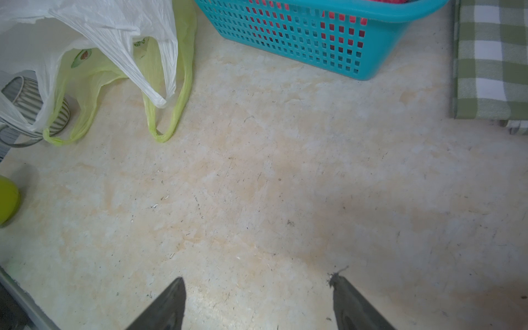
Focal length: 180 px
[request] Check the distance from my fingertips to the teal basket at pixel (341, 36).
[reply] 8.9 in
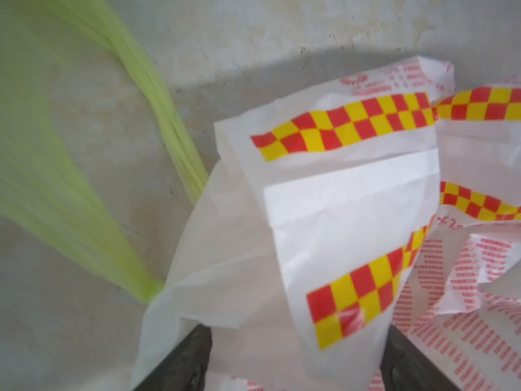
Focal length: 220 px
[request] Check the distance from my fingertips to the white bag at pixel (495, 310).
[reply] 4.9 in
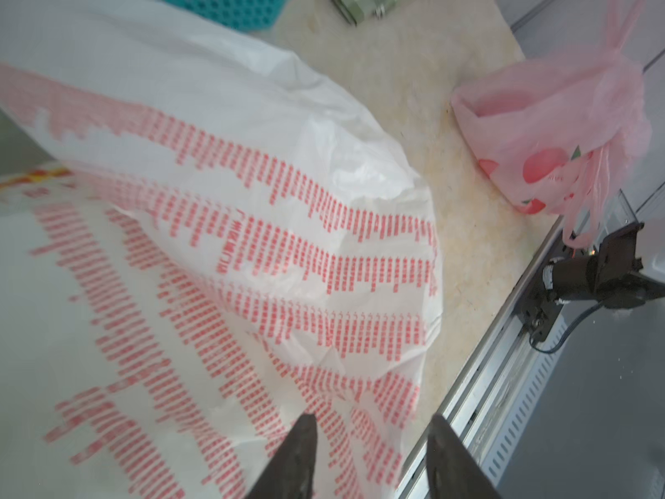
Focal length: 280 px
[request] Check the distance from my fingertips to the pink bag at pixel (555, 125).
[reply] 14.6 in
